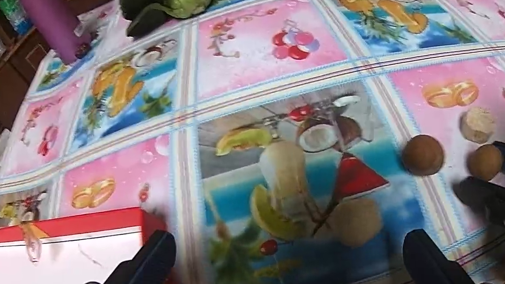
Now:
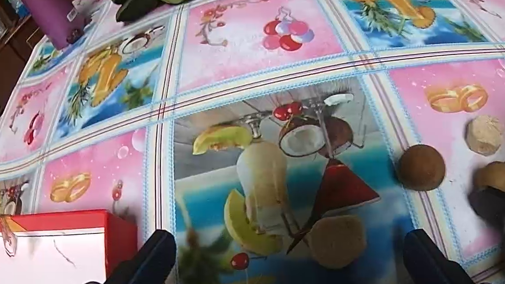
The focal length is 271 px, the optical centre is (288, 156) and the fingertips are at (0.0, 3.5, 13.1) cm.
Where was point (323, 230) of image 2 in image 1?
[342, 214]
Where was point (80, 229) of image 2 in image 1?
[110, 230]
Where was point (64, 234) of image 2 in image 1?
[91, 237]
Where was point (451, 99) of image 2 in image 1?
[445, 95]
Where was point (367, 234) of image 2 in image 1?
[381, 214]
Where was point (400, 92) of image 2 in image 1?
[401, 91]
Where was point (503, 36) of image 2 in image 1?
[492, 35]
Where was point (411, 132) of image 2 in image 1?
[412, 125]
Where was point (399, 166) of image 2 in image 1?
[404, 155]
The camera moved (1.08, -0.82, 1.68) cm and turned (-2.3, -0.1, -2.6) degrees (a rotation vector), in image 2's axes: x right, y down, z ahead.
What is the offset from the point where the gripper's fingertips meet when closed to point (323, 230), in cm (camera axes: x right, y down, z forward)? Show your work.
In image 1: (342, 214)
Lens distortion: small
Corrected for the turn = (342, 214) rotated by (2.3, 0.1, 2.6) degrees = (340, 205)
Shift in y = 205 - 230 = -25 px
Pixels from centre = 205 - 156 = 49 px
Depth = (focal length · move down - pixels from centre · move ahead) / shift = (271 · (-0.82) - 49 · 1.68) / (-25) = (-222.22 - 82.32) / (-25) = -304.54 / (-25) = 12.2 cm
Right of the camera ≈ 1.7 cm
Down from the camera ≈ 3.5 cm
From the fingertips = (right, down, depth) - fingertips = (1.7, 3.5, 12.2) - (0.0, 3.5, 13.1) = (1.7, 0.0, -0.9) cm
Would the fingertips close on that exact spot? yes
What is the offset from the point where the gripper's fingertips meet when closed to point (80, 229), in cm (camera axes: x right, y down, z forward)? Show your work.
In image 1: (110, 230)
Lens distortion: too large to triangulate
Estimated depth ≈ 12.7 cm
Right of the camera ≈ -12.9 cm
Down from the camera ≈ 4.6 cm
From the fingertips = (right, down, depth) - fingertips = (-12.9, 4.6, 12.7) - (0.0, 3.5, 13.1) = (-12.9, 1.1, -0.4) cm
Would the fingertips close on that exact spot? no
